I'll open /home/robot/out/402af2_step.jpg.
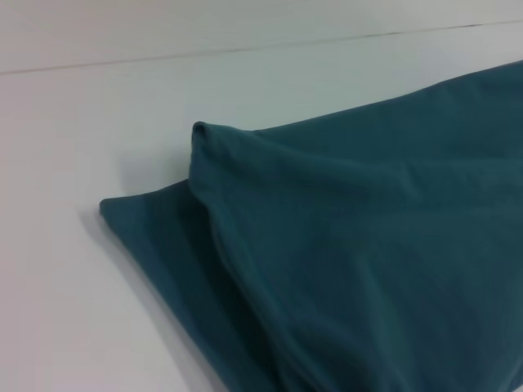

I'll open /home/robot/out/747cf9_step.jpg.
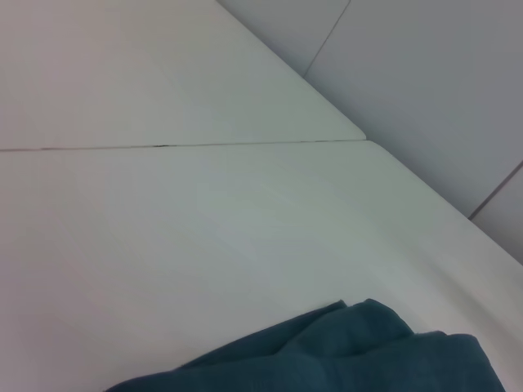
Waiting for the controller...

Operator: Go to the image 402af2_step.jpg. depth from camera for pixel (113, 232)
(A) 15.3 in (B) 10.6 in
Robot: (B)
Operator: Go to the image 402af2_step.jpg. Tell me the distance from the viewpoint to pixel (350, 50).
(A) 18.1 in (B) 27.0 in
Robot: (A)
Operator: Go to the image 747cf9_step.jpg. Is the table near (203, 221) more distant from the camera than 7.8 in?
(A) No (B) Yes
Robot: (B)
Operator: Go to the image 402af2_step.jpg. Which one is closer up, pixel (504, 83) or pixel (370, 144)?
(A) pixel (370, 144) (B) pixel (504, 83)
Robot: (A)
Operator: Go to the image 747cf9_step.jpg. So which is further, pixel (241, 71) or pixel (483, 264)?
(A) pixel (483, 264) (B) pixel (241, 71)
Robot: (B)
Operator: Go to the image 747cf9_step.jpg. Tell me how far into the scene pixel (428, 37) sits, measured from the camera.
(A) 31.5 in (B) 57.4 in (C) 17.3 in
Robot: (A)
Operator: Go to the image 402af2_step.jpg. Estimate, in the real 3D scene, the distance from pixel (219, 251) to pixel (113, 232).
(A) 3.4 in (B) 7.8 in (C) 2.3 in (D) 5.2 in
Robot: (C)
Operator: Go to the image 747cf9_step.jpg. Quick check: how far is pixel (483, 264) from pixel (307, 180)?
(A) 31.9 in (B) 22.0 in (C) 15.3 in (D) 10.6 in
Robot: (D)
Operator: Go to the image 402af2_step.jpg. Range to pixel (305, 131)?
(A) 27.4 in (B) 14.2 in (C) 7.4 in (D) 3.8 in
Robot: (B)
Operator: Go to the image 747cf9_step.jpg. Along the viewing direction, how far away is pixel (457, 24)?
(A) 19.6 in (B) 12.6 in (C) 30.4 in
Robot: (C)
